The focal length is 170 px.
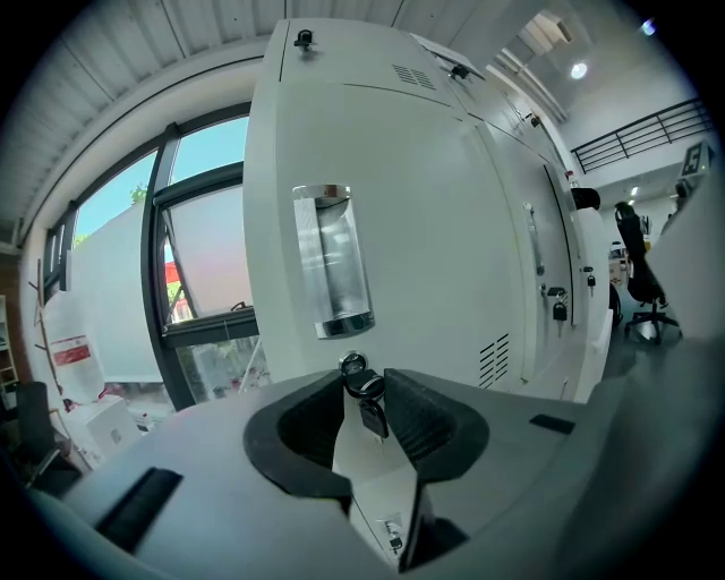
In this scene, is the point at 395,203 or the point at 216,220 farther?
the point at 216,220

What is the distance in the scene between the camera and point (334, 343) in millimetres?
119

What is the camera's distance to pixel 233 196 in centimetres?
81.0

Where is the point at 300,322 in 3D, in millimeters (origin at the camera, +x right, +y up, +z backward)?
(-45, -24, -117)

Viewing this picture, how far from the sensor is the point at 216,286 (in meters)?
0.869

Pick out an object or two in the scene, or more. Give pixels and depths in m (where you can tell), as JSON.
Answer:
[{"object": "end locker door", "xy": [431, 225], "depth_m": 0.142}, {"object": "key", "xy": [370, 407]}]

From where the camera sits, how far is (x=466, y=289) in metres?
0.147

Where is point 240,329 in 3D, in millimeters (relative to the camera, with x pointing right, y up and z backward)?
(-615, -206, -741)

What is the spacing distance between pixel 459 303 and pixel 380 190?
12.2 centimetres

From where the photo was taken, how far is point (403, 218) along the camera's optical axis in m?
0.135

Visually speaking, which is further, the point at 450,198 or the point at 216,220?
the point at 216,220

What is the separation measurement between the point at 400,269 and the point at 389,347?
0.063 meters

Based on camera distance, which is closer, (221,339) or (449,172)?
(449,172)

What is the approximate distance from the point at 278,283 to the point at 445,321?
14.1 centimetres

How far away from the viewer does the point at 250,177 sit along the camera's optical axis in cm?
11.0

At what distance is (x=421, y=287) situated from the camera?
0.138 metres

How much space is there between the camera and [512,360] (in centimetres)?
18.8
